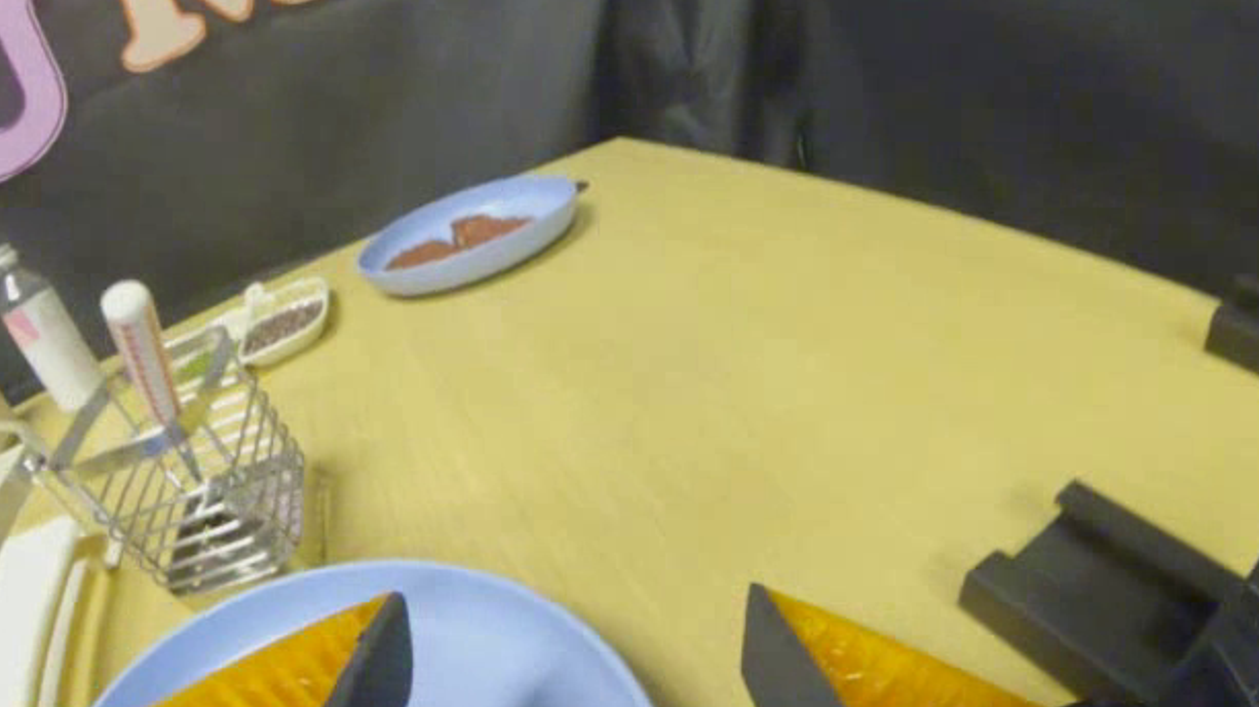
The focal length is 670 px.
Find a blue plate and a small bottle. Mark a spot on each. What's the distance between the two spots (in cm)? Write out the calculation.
Blue plate: pixel (535, 196), depth ≈ 60.5 cm
Small bottle: pixel (33, 309), depth ≈ 48.0 cm
Offset across the image ≈ 49.0 cm
Depth offset = 60.5 - 48.0 = 12.5 cm
Straight-line distance = sqrt(offset across the image^2 + depth offset^2) = sqrt(49.0^2 + 12.5^2) = 50.6 cm
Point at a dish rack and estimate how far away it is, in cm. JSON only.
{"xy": [214, 525], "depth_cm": 25.9}
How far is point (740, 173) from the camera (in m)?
0.62
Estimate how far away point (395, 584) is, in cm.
21.8
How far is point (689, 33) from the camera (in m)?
0.84
